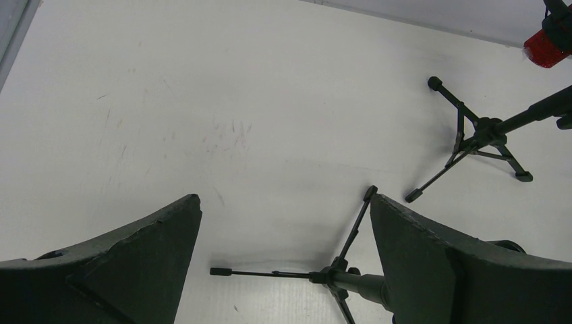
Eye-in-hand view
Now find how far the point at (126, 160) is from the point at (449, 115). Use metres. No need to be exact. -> 0.45 m
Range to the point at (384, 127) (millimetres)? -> 400 mm
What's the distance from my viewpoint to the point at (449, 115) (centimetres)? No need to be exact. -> 42 cm
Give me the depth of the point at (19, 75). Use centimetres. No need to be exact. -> 35 cm
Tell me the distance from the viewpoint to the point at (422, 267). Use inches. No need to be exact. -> 4 in
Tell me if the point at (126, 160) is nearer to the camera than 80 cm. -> yes
